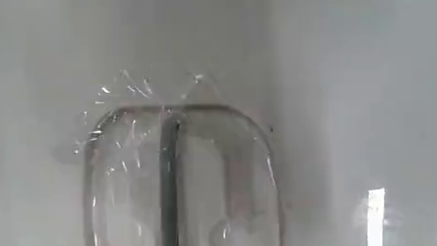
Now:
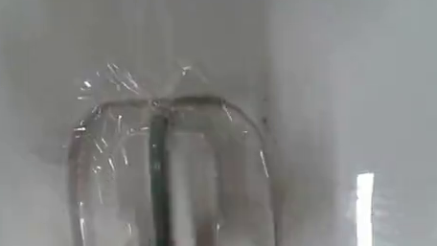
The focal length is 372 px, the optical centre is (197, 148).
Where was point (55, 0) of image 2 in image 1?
[77, 12]
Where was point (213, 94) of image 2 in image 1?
[223, 102]
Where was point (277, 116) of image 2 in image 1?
[284, 124]
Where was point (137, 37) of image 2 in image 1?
[153, 47]
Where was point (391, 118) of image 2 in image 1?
[396, 129]
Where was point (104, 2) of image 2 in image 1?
[123, 14]
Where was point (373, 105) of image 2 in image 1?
[378, 116]
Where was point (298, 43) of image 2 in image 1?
[306, 55]
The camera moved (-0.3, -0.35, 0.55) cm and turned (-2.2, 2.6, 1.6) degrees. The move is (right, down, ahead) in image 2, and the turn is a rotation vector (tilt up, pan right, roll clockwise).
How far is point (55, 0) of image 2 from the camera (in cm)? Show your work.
Match in image 1: (77, 12)
Lens distortion: small
With the camera's turn undone = (77, 12) rotated by (2.2, -2.6, -1.6) degrees = (52, -3)
Parallax in x = 52 - 55 = -3 px, too small to triangulate
Depth ≈ 15.4 cm
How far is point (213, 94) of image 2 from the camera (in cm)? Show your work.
Match in image 1: (223, 102)
Lens distortion: small
With the camera's turn undone = (223, 102) rotated by (2.2, -2.6, -1.6) degrees = (205, 87)
Parallax in x = 205 - 213 = -8 px, too small to triangulate
Depth ≈ 14.6 cm
